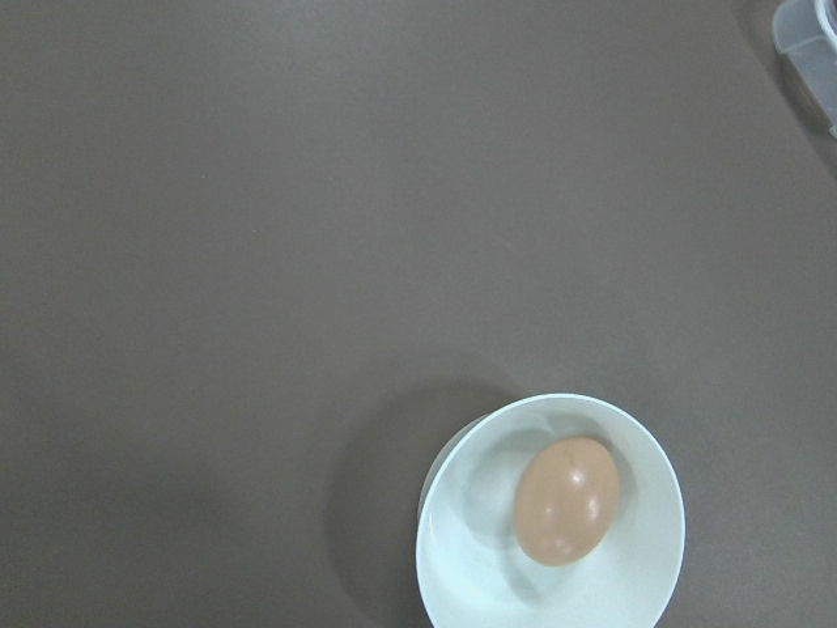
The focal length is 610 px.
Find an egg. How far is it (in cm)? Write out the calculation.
Pixel: (568, 489)
Endpoints: (566, 438), (566, 564)
Apparent size = 564 - 438 = 126 px
Actual size ≈ 5.3 cm
Distance from the camera = focal length * actual size / apparent size = 610 * 5.3 / 126 = 25.7 cm
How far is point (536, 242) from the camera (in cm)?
30.1
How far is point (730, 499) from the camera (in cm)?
32.2
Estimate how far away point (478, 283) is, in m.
0.29
